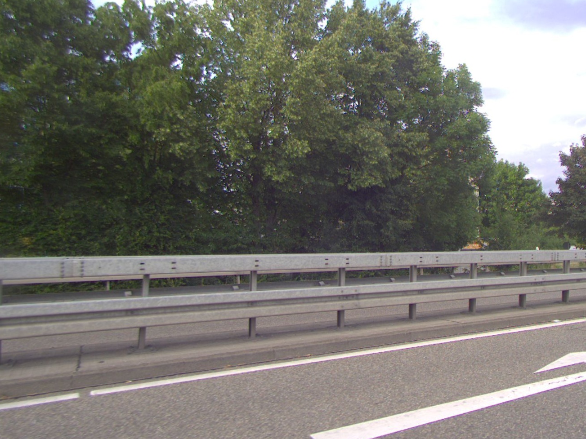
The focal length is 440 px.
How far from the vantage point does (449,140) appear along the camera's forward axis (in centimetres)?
1911

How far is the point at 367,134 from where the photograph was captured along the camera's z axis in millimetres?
16818

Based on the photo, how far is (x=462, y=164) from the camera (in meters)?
20.0

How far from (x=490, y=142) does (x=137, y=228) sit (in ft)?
53.5

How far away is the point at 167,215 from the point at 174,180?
4.41 ft

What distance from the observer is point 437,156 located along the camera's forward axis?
2157cm

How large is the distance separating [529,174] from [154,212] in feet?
170

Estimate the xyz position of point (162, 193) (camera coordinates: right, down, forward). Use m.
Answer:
(-4.92, -0.92, 17.67)

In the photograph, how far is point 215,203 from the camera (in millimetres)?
18689

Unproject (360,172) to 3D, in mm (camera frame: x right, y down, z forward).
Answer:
(2697, -1767, 17307)

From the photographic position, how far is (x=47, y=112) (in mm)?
14165

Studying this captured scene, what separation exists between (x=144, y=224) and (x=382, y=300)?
508 inches

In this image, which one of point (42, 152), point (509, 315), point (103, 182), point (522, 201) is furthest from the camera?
point (522, 201)

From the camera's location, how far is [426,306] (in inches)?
354

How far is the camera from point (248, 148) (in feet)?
53.1

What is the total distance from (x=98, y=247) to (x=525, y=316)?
14491mm

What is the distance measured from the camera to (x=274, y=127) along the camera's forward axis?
15.0 metres

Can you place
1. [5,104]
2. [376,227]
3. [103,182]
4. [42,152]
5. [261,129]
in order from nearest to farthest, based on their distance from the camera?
[5,104]
[42,152]
[103,182]
[261,129]
[376,227]

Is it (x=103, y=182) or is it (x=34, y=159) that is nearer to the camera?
(x=34, y=159)

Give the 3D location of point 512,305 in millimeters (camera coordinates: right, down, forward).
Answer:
(4102, 1548, 7830)

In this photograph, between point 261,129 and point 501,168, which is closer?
point 261,129

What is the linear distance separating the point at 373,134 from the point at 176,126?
700 cm

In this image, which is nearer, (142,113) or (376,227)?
(142,113)
